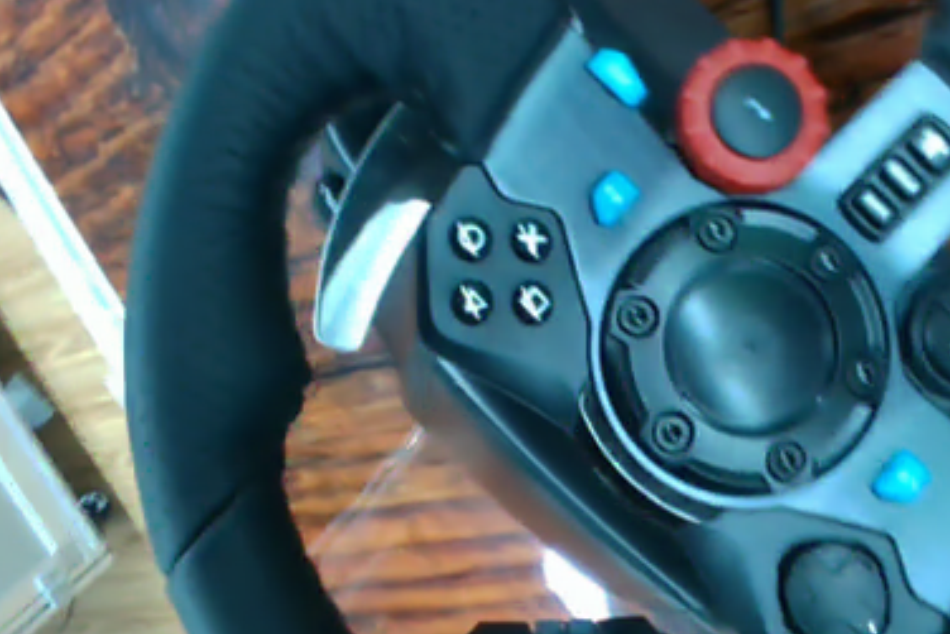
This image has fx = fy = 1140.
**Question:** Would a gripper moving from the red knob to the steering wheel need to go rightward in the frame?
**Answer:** No.

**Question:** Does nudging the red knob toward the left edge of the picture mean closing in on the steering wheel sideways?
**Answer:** Yes.

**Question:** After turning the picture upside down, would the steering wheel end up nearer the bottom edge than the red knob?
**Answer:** Yes.

